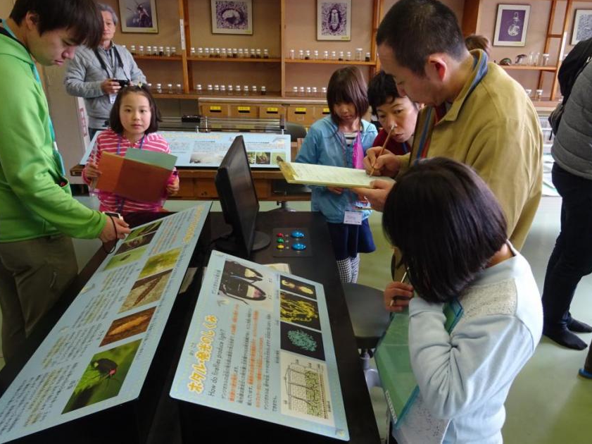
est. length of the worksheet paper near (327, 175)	0.3 m
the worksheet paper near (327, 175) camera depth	1.5 m
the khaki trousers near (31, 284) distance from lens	1.5 m
